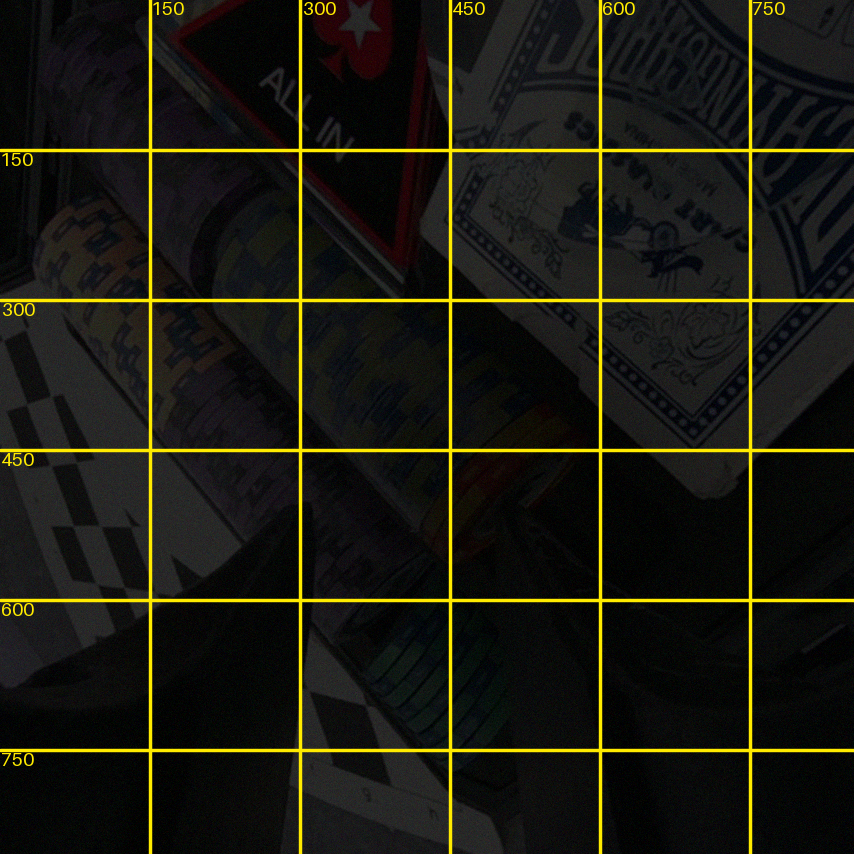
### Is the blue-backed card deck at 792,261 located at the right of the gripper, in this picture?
yes

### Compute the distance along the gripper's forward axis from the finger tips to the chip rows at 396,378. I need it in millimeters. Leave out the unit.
13

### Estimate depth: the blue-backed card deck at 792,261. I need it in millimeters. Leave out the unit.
95

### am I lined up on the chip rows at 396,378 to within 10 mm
no

